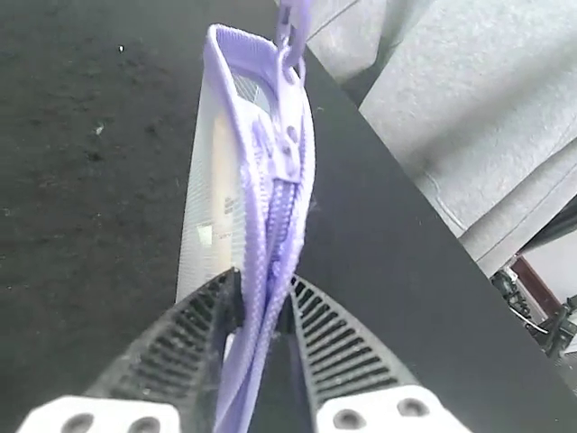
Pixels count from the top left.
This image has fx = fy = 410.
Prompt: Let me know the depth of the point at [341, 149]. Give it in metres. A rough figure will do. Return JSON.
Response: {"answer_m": 0.46}

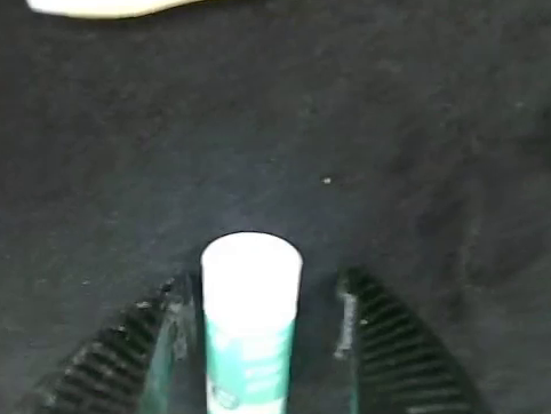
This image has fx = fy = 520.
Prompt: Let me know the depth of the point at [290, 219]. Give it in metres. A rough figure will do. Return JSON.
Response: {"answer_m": 0.12}

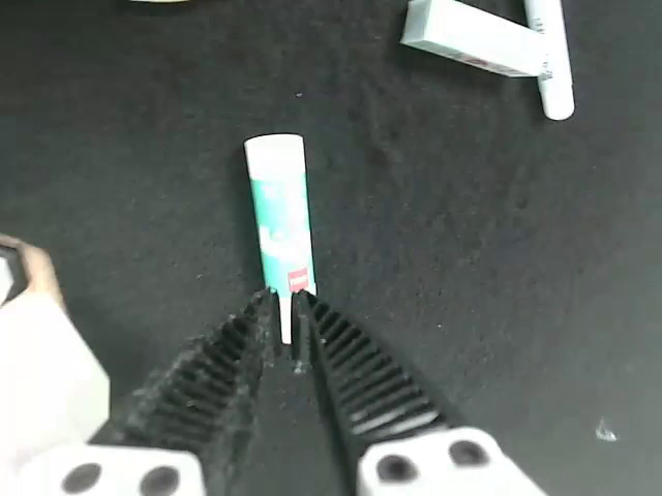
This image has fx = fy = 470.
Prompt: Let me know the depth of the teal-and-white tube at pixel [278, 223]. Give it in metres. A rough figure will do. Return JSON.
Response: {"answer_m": 0.17}

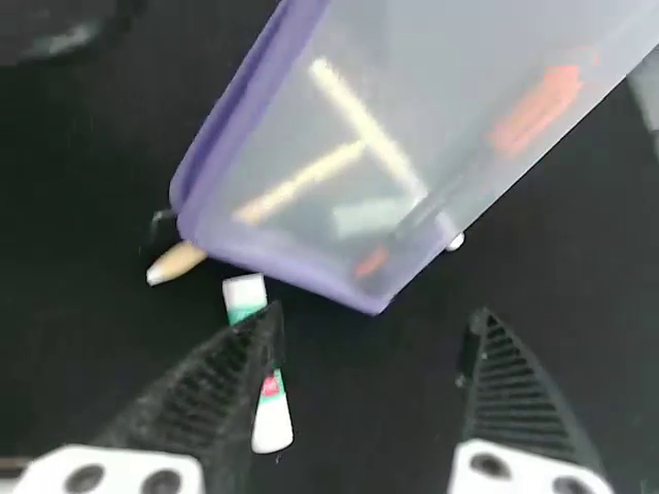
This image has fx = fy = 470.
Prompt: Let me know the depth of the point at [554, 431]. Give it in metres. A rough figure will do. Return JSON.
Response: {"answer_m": 0.08}

